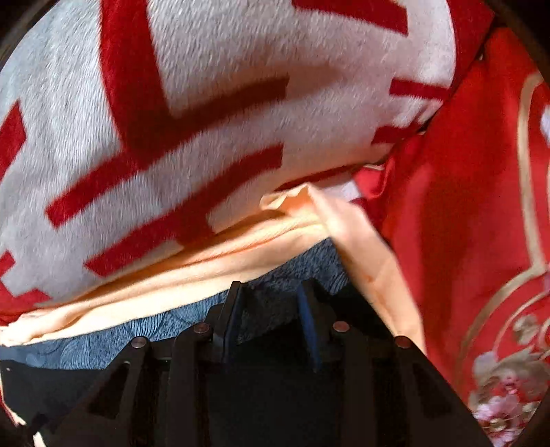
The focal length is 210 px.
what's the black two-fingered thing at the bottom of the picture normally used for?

it's used for grabbing and holding things.

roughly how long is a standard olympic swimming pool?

an olympic pool is 50 metres long.

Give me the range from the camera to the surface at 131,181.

2.9 inches

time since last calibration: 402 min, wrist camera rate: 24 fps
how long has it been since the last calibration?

it's been 402 minutes since the last calibration.

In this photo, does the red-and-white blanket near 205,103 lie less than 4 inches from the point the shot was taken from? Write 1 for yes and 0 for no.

1

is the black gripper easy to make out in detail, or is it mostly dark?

it's mostly dark, so it's hard to see much detail on it.

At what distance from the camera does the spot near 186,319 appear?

4.9 inches

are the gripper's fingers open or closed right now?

at least partly open

